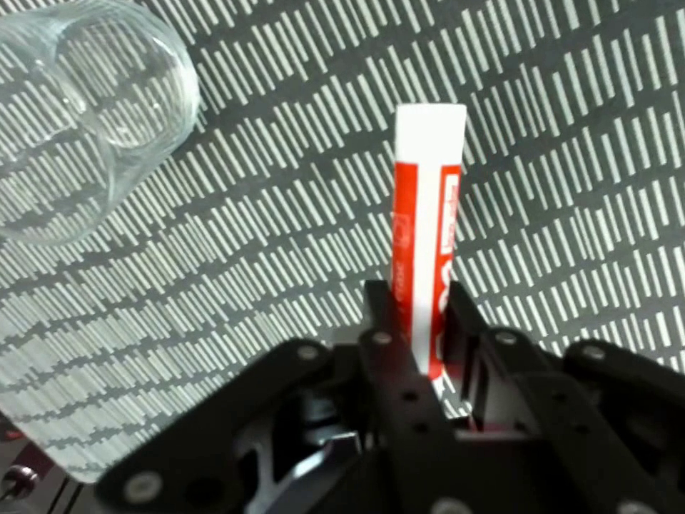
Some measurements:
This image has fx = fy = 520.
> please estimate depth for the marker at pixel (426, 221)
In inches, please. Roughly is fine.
6
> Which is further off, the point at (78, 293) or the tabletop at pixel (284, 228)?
point at (78, 293)
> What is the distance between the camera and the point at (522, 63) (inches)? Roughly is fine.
9
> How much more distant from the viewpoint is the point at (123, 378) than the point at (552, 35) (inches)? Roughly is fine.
6
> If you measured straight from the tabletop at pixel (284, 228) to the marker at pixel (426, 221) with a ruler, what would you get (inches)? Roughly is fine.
6
